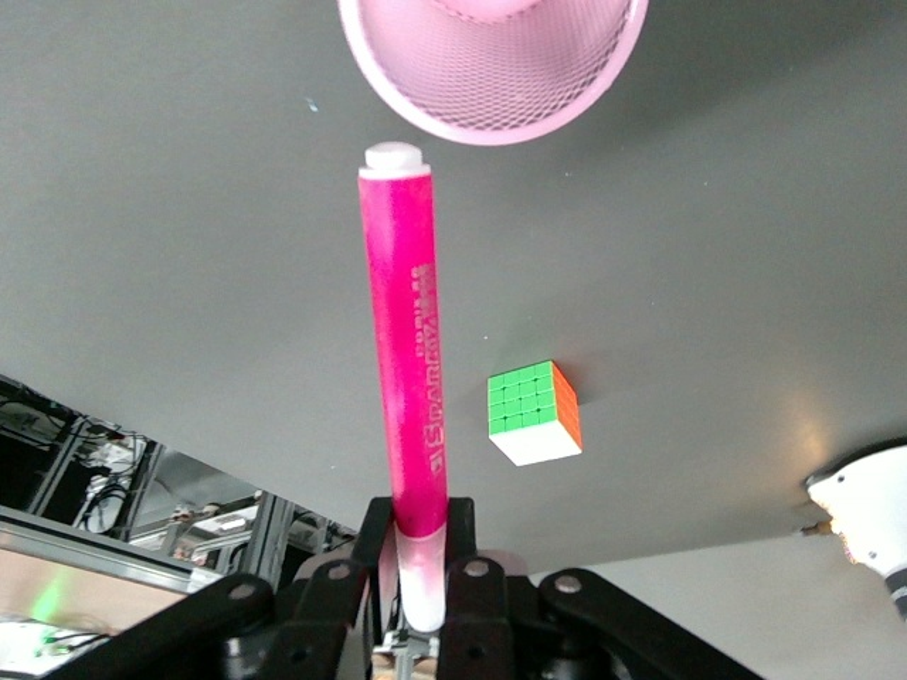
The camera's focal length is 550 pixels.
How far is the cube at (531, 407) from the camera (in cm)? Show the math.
Physical span ≈ 8.1 cm
Endpoints: (524, 367), (541, 461)
Apparent span = sqrt((541 - 524)^2 + (461 - 367)^2) = 96 px
Depth = focal length * physical span / apparent span = 550 * 8.1 / 96 = 46.4 cm
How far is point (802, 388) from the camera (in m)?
0.480
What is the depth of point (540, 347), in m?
0.448
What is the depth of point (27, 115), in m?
0.300
